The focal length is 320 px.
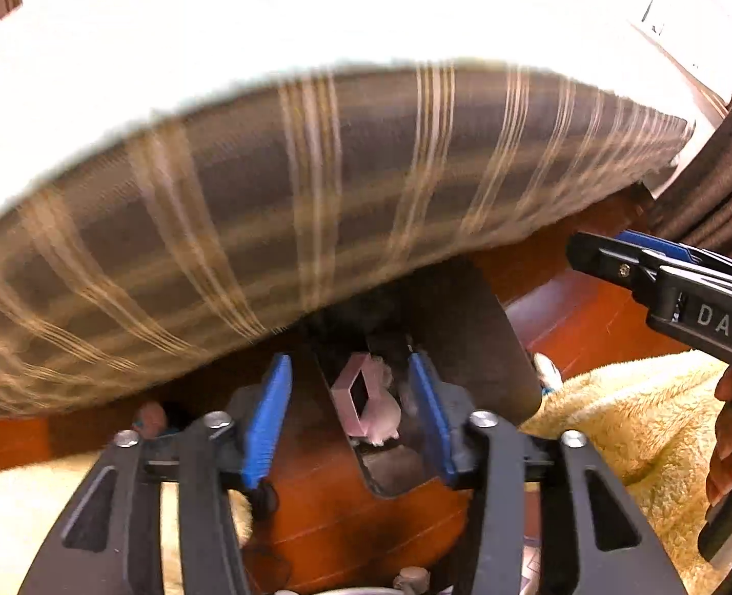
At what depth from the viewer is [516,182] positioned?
0.133m

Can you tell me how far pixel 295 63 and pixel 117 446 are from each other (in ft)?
0.362

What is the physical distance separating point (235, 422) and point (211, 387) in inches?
14.40

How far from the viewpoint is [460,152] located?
0.331 ft

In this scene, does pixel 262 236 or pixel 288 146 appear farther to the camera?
pixel 262 236

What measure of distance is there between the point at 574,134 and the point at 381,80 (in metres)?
0.122

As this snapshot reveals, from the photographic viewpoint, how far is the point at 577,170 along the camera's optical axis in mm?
157

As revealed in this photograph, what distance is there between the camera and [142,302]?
9.0 cm

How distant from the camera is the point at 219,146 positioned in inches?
2.50

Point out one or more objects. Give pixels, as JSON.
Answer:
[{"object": "yellow shaggy rug", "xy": [623, 411]}, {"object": "dark trash bin", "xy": [480, 350]}, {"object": "pink cardboard sleeve", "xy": [354, 401]}]

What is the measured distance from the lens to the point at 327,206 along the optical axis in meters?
0.096

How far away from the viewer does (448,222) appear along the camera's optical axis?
0.139 m

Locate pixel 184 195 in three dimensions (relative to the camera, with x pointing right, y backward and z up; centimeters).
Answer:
(-4.6, -6.8, 2.6)

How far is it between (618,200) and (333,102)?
4.090 feet

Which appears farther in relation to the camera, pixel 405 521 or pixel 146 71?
pixel 405 521

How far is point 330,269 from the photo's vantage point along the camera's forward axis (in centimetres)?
13.1

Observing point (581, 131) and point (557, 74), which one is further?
point (581, 131)

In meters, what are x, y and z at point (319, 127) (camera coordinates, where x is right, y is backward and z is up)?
(-0.012, -0.072, 0.043)
